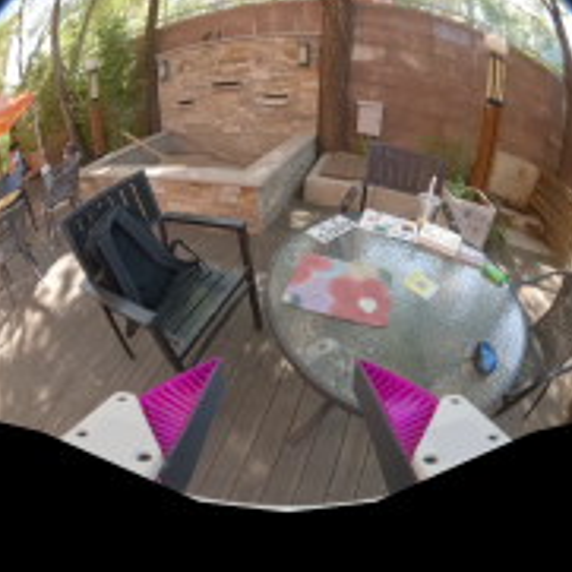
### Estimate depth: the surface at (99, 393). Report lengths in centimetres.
Approximately 113.8 centimetres

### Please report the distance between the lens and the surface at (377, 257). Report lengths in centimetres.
Approximately 78.7 centimetres

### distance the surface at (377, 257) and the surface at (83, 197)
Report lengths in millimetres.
Approximately 3390 millimetres

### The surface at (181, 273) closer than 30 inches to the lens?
Nope

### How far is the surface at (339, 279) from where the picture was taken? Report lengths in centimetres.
Approximately 71.5 centimetres

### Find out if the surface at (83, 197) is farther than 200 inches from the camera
Nope

